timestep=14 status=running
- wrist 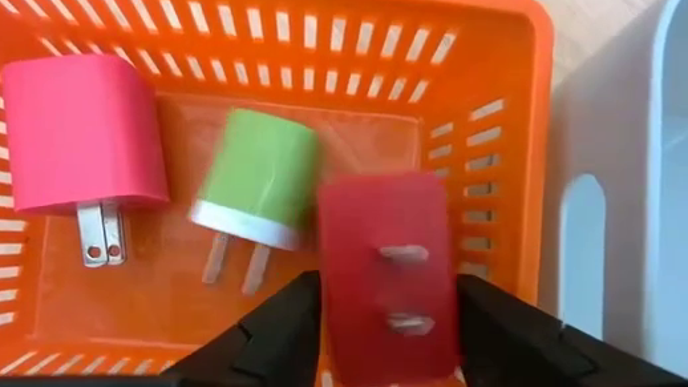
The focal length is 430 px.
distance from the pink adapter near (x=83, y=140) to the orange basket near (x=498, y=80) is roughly 106 mm
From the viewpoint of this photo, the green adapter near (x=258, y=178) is 114 mm away.
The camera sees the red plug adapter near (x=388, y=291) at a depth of 90 mm.
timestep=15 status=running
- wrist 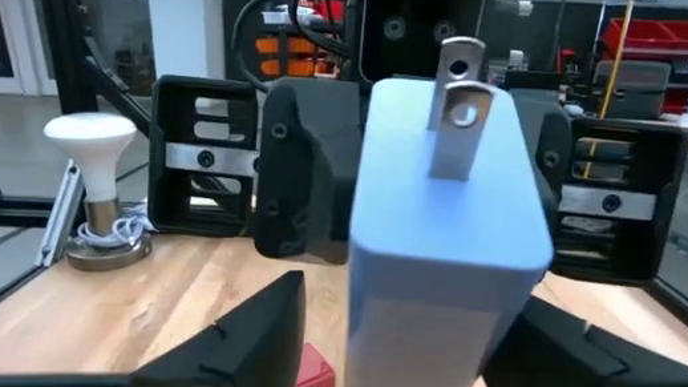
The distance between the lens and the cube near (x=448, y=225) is 64 mm.
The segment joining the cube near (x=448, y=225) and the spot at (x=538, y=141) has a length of 85 mm.
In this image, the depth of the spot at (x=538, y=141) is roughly 133 mm.
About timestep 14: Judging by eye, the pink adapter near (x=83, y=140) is 108 mm from the camera.
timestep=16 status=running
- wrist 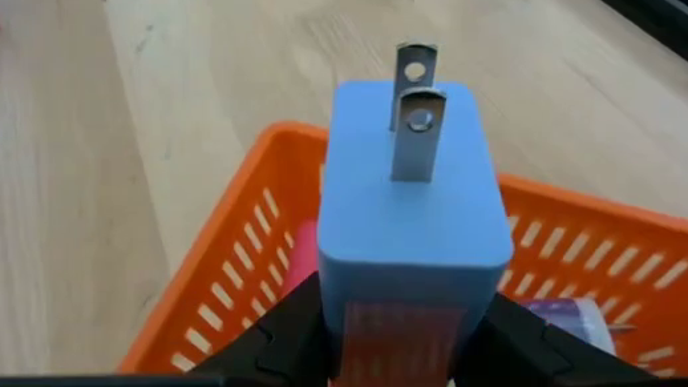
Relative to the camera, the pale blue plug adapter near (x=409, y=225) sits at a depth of 64 mm.
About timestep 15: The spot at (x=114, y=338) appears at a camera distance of 389 mm.
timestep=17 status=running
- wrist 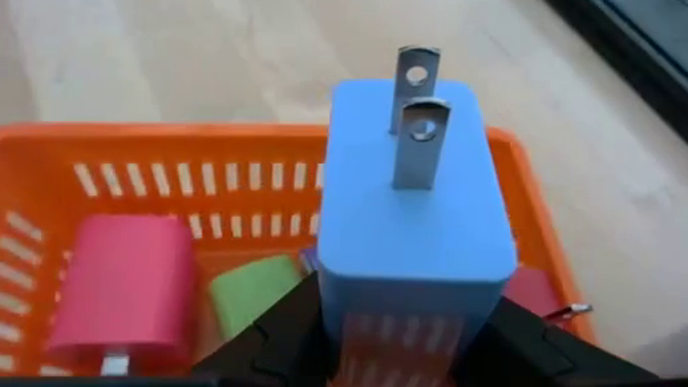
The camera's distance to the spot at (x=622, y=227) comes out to 201 mm.
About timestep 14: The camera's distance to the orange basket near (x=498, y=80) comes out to 110 mm.
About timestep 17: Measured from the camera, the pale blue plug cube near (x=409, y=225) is 63 mm away.
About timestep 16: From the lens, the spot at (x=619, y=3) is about 278 mm away.
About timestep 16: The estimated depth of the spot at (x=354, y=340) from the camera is 75 mm.
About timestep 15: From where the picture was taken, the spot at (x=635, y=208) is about 149 mm away.
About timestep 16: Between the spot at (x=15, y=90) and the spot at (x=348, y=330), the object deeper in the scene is the spot at (x=15, y=90).
